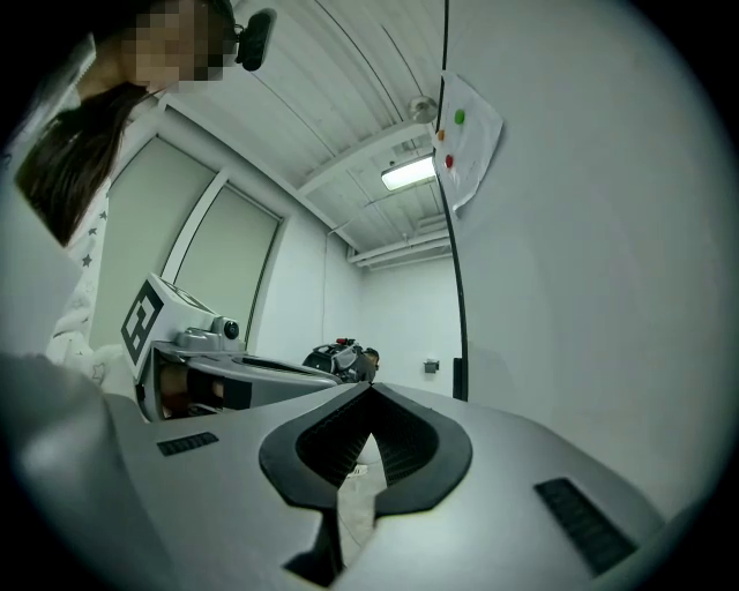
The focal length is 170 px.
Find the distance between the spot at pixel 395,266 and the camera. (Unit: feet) Depth: 9.0 ft.
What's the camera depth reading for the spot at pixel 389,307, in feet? It's roughly 8.5 ft from the lens.
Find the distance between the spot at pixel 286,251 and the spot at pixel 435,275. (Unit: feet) It comes to 6.4 ft.
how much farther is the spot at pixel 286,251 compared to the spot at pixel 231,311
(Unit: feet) Around 1.2 ft deeper.
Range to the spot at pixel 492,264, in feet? It's roughly 0.6 ft from the lens.
